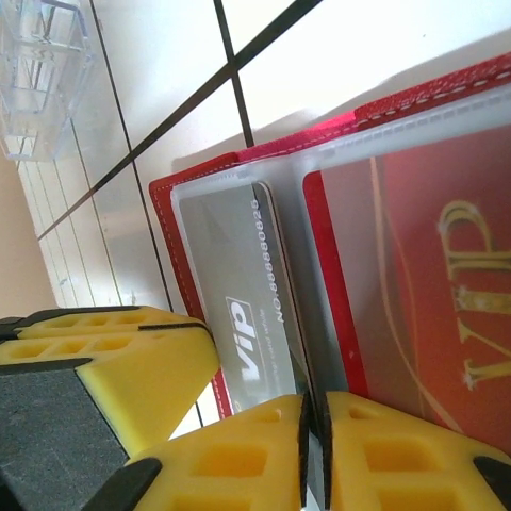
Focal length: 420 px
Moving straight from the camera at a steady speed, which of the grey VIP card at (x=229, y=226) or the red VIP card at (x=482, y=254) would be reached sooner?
the red VIP card
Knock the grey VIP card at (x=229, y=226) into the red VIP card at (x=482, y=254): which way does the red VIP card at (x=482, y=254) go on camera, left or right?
right
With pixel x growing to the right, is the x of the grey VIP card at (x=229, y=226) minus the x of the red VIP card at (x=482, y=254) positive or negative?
negative
